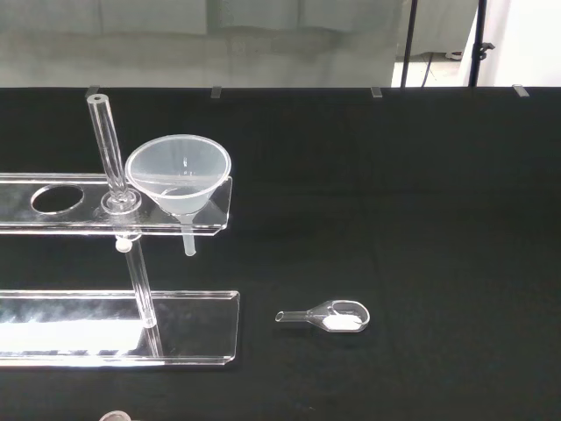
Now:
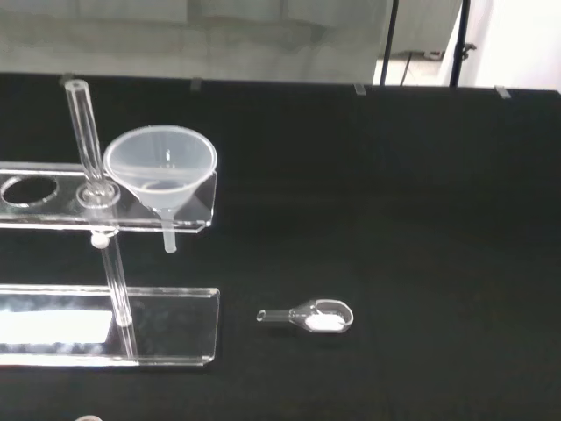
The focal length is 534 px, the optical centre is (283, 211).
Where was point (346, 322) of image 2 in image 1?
[363, 321]
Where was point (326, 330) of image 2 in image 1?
[343, 329]
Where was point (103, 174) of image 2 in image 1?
[125, 183]
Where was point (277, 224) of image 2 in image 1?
[295, 228]
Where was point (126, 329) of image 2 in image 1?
[151, 330]
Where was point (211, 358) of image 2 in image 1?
[232, 357]
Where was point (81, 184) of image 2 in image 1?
[105, 192]
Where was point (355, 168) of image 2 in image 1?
[372, 171]
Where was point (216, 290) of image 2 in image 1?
[237, 292]
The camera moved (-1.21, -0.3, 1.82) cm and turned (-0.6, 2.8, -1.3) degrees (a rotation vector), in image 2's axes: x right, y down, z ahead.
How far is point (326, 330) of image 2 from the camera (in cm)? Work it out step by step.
In image 1: (343, 329)
Lens distortion: small
Corrected for the turn = (343, 329) rotated by (0.6, -2.8, 1.3) degrees = (314, 324)
Parallax in x = 314 - 326 = -12 px
Pixels from centre = 314 - 283 = 31 px
Depth = (focal length * move right - pixels from centre * move ahead) / parallax = (534 * (-1.21) - 31 * 1.82) / (-12) = (-646.14 - 56.42) / (-12) = -702.56 / (-12) = 58.5 cm
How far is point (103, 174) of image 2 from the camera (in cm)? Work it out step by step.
In image 1: (125, 183)
Lens distortion: small
Corrected for the turn = (125, 183) rotated by (0.6, -2.8, 1.3) degrees = (97, 173)
Parallax in x = 97 - 103 = -6 px, too small to triangulate
Depth ≈ 45.4 cm
